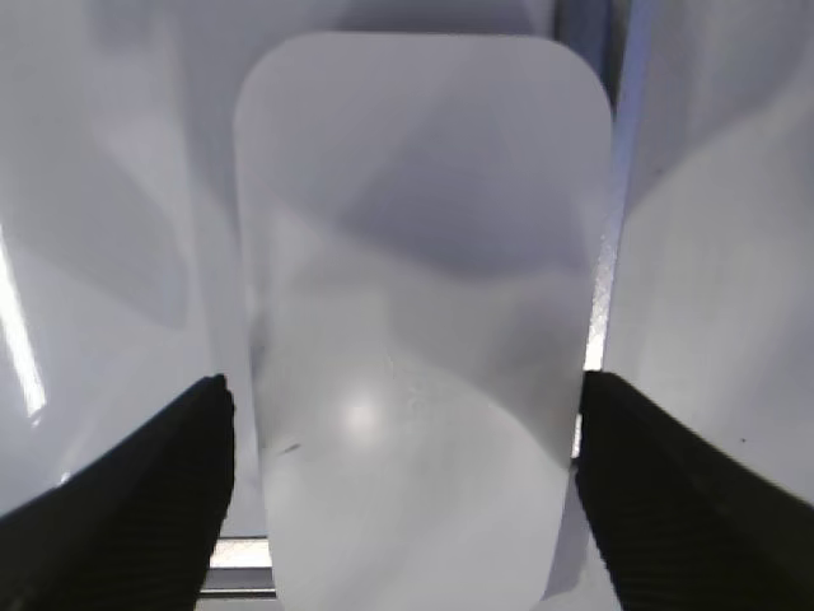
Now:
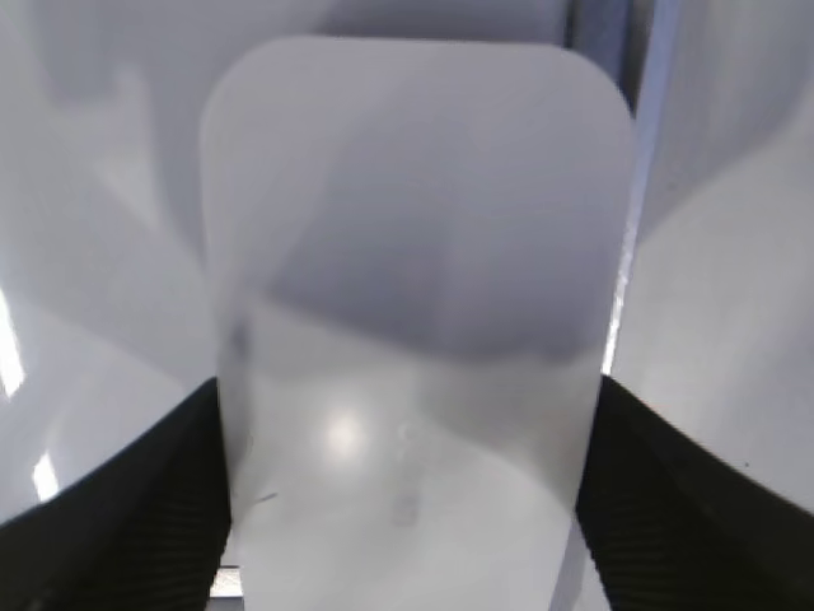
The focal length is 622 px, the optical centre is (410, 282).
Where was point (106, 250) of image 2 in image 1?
[140, 231]
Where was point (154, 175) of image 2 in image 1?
[184, 162]
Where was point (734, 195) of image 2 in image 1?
[711, 177]
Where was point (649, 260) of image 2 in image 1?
[634, 239]
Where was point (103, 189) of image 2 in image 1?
[139, 175]
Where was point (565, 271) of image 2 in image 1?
[548, 232]
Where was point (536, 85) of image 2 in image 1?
[519, 68]
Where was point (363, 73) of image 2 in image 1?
[369, 58]
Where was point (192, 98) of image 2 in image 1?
[219, 92]
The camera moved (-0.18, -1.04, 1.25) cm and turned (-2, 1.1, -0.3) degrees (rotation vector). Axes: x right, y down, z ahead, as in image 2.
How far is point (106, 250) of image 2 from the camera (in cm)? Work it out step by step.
Same point in image 1: (140, 231)
Lens distortion: small
With the camera's turn undone = (140, 231) rotated by (2, -1.1, 0.3) degrees = (125, 207)
Parallax in y = 207 − 250 = -43 px
Pixels from centre = 207 − 282 = -75 px
Depth = (focal length × move down − pixels from centre × move ahead) / parallax = (622 × (-1.04) − (-75) × 1.25) / (-43) = (-646.88 − (-93.75)) / (-43) = -553.13 / (-43) = 12.9 cm
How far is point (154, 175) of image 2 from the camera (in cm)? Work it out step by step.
Same point in image 1: (184, 162)
Lens distortion: small
With the camera's turn undone = (184, 162) rotated by (2, -1.1, 0.3) degrees = (169, 137)
Parallax in y = 137 − 175 = -38 px
Pixels from centre = 137 − 282 = -145 px
Depth = (focal length × move down − pixels from centre × move ahead) / parallax = (622 × (-1.04) − (-145) × 1.25) / (-38) = (-646.88 − (-181.25)) / (-38) = -465.63 / (-38) = 12.3 cm
